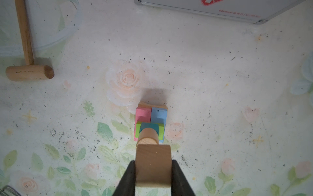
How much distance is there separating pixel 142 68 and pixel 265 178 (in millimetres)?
395

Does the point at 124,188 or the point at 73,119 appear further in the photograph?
the point at 73,119

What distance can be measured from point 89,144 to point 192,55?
0.300 m

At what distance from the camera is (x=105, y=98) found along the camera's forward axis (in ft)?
0.797

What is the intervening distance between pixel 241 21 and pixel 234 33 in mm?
21

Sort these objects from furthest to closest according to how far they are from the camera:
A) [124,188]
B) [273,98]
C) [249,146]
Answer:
[249,146] → [273,98] → [124,188]

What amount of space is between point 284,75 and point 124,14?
0.350m

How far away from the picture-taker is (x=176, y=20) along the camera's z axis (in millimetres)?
216

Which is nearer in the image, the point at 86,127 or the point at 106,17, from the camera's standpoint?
the point at 106,17

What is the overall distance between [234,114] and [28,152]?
0.496m

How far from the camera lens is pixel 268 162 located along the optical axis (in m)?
0.268

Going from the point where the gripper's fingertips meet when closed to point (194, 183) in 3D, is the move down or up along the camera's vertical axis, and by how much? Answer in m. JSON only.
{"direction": "down", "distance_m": 0.139}

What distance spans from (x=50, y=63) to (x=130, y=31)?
0.592 ft

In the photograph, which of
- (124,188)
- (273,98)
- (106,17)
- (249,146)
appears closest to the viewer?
(124,188)

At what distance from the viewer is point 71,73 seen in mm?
234

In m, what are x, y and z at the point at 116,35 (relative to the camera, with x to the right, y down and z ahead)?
(-0.075, -0.130, 0.221)

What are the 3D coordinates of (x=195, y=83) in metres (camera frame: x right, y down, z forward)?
(0.090, -0.040, 0.236)

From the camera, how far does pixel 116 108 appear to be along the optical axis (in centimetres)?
24.7

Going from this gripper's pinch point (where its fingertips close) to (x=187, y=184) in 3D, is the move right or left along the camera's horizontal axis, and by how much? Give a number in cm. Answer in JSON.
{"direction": "right", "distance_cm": 2.2}

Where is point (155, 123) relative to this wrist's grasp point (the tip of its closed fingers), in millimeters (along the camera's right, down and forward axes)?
(4, -18, 95)

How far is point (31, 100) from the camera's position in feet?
0.802

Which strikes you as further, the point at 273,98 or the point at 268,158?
the point at 268,158

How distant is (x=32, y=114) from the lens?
25.0 cm

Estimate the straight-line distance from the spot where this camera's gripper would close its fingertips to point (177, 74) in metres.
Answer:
0.184

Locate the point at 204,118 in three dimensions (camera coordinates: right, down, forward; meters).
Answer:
(0.117, 0.031, 0.249)

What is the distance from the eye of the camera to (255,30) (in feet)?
0.714

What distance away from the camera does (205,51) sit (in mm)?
225
